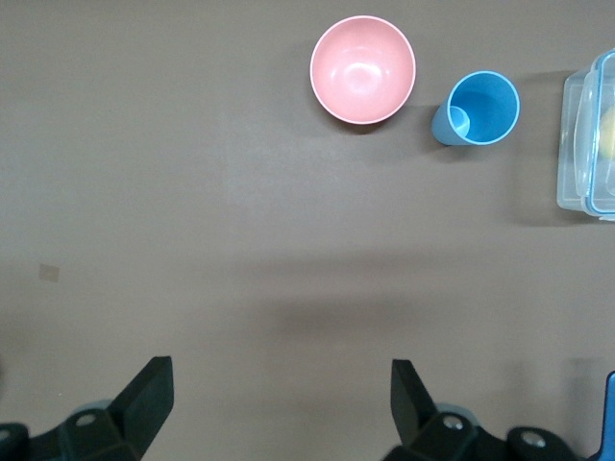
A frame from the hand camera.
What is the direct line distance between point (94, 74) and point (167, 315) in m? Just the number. 0.370
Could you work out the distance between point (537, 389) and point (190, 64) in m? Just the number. 0.708
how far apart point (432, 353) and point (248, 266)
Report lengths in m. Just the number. 0.308
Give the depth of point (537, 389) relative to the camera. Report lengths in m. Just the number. 0.562
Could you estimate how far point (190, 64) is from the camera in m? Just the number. 0.530
